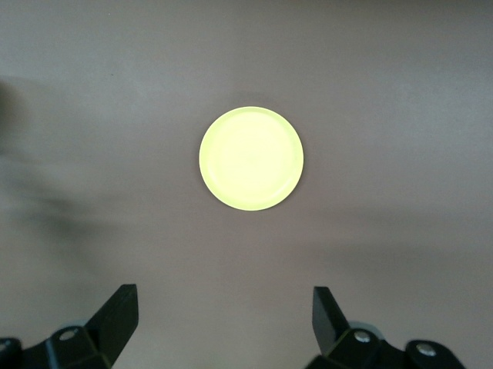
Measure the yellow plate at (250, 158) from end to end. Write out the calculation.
Physical size ≈ 18.7 cm
Endpoints: (204, 135), (297, 182)
Apparent size = √((297 - 204)² + (182 - 135)²) = 104 px
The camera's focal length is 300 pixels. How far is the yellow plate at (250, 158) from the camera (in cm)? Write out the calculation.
Depth = focal length × physical size / apparent size = 300 × 18.7 / 104 = 53.9 cm
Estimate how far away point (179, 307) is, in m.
0.606
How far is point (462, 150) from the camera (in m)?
0.525
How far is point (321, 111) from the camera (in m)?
0.529
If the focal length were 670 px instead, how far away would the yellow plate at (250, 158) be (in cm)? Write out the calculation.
Depth = focal length × physical size / apparent size = 670 × 18.7 / 104 = 120.5 cm
